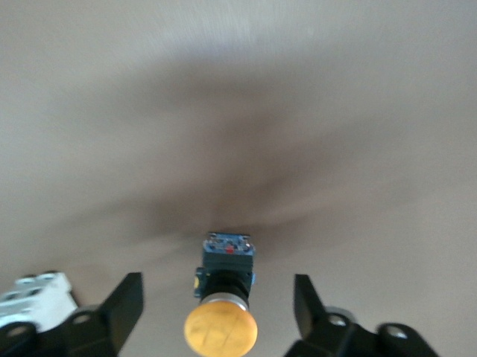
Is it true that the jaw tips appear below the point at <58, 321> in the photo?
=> no
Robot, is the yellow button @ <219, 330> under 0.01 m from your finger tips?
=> no
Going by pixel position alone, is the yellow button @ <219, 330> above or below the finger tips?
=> below
